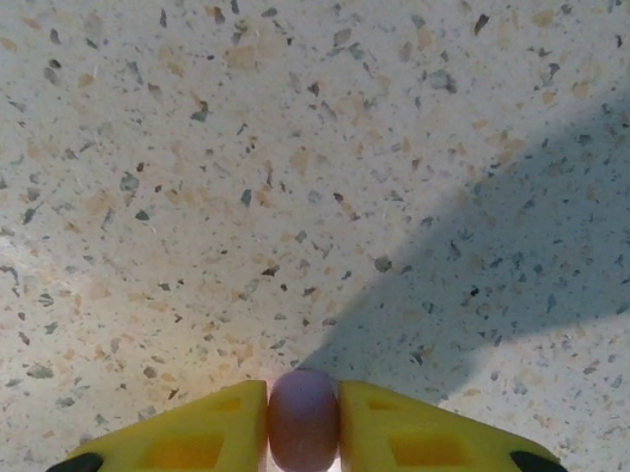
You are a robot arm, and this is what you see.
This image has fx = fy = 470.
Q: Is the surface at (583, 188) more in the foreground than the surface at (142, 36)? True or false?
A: false
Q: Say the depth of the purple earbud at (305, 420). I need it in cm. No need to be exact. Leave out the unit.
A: 9
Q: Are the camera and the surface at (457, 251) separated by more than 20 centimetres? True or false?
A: false
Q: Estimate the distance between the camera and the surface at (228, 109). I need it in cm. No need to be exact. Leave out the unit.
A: 8
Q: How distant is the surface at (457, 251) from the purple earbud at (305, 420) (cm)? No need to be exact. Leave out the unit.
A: 5
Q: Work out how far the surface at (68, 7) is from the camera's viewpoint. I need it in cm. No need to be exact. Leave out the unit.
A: 7
